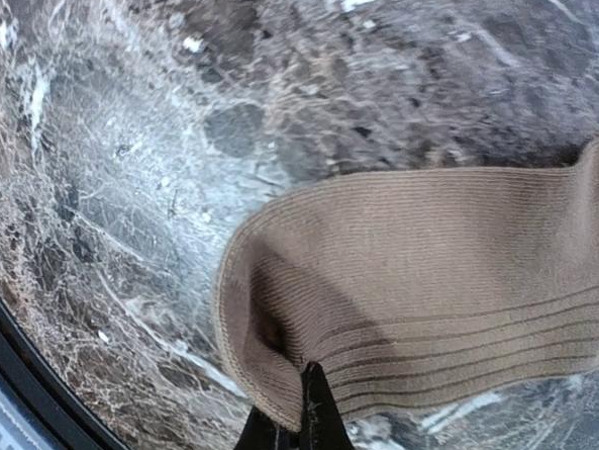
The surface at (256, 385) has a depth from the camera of 8 centimeters.
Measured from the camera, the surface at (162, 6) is 9 centimeters away.
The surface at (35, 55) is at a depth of 9 centimeters.
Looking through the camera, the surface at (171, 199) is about 10 centimeters away.
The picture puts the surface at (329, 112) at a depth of 9 centimeters.
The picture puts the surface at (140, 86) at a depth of 9 centimeters.
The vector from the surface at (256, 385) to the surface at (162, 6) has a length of 11 centimeters.
